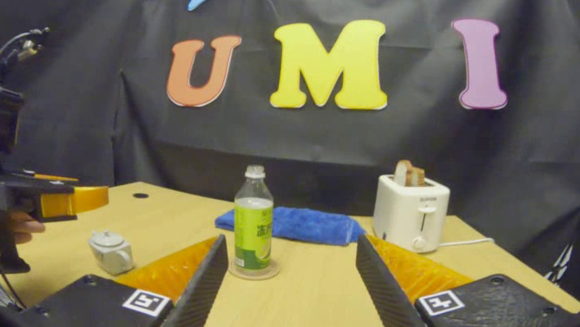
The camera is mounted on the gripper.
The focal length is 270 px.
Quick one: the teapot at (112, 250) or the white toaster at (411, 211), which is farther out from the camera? The white toaster is the more distant one.
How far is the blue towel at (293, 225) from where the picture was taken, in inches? Looks like 24.0 in.
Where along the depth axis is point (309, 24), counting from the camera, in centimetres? Around 73.0 cm.
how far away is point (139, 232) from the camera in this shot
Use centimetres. Maybe 52.5 cm.
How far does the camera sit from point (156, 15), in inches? Estimated at 37.9 in.
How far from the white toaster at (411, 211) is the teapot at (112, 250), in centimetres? They're about 52.2 cm apart.
